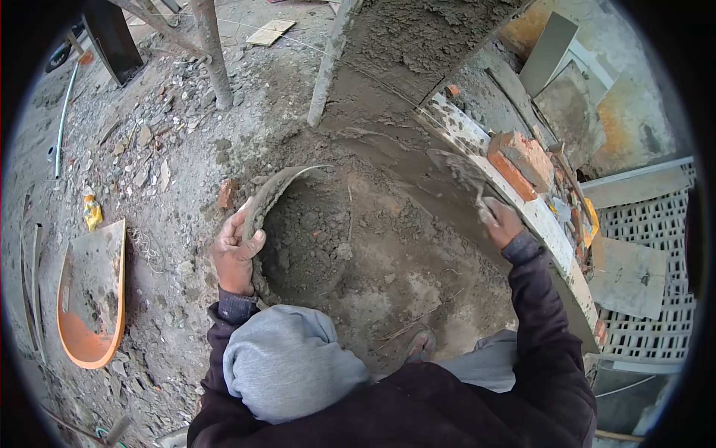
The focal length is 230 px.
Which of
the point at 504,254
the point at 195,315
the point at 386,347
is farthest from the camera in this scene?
the point at 386,347

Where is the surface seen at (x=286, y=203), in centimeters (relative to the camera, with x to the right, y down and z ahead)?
(-14.1, -8.0, 46.9)

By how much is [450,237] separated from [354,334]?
1.393 ft

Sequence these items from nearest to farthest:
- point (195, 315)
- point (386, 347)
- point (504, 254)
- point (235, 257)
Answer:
point (235, 257) → point (504, 254) → point (195, 315) → point (386, 347)

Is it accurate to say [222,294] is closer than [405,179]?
Yes

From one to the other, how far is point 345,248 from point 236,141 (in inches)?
16.34

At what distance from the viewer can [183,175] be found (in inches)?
19.15

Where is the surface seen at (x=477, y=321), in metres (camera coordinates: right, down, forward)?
(0.460, 0.297, 0.718)

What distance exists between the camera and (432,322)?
0.654 metres

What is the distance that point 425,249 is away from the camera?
2.194 feet

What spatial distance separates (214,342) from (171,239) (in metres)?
0.388

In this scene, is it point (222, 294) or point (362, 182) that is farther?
point (362, 182)

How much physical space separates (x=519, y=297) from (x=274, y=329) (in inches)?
14.96

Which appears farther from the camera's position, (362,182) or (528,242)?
(362,182)

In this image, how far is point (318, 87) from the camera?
1.348ft

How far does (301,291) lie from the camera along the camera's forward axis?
0.427 metres

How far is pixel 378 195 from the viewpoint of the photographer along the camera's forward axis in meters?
0.646

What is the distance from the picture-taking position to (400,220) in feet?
2.105

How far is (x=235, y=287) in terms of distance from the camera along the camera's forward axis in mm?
266

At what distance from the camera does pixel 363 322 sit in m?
0.581

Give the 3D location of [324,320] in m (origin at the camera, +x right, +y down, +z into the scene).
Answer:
(-0.037, 0.104, 0.287)

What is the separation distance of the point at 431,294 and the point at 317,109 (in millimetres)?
607

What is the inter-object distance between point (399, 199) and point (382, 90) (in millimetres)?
352
